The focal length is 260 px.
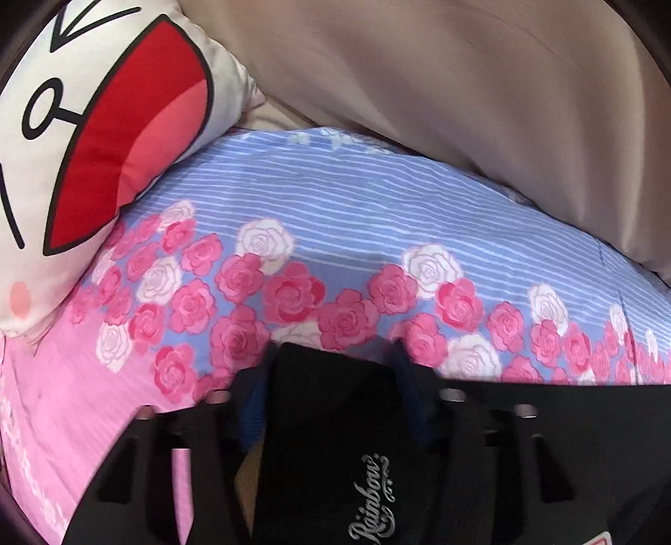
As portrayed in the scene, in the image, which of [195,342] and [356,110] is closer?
[195,342]

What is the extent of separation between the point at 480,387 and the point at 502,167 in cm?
16.8

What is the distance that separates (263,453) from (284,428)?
0.02m

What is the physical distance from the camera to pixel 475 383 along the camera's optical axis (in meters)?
0.11

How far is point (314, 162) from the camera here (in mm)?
199

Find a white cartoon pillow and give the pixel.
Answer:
(97, 138)

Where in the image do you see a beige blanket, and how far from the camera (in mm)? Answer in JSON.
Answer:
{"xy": [461, 96], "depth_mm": 125}

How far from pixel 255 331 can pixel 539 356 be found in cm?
17.1

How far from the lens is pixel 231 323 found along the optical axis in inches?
5.33

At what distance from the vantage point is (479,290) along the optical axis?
0.14m

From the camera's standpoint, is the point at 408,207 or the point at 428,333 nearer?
the point at 428,333

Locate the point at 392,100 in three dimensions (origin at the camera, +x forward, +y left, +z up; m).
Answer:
(0.156, -0.041, 0.134)

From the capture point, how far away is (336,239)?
0.536 ft

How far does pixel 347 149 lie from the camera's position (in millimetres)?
205

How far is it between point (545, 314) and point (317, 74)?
24.1 centimetres

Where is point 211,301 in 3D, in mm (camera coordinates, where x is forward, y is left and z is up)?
(142, 74, -11)

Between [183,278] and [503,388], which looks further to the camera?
[183,278]

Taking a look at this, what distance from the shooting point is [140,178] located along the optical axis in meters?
0.15

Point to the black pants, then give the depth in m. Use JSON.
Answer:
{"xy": [336, 419], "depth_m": 0.101}

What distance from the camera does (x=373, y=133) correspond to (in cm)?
20.4

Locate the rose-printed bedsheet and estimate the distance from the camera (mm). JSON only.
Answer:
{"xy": [336, 234], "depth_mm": 165}
